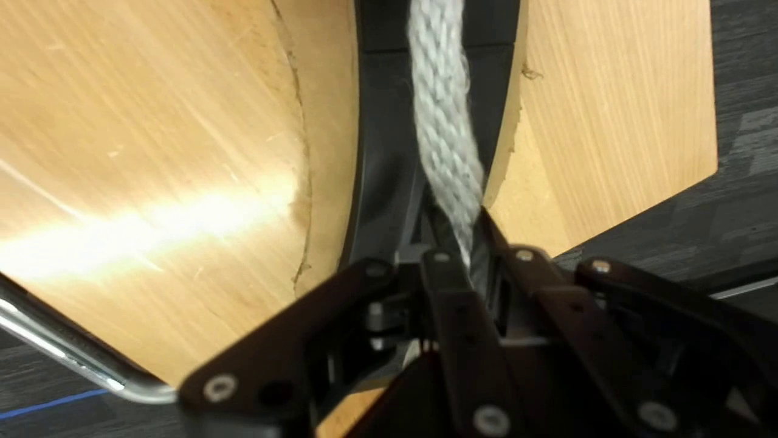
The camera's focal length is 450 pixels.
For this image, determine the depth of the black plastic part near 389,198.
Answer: 215 mm.
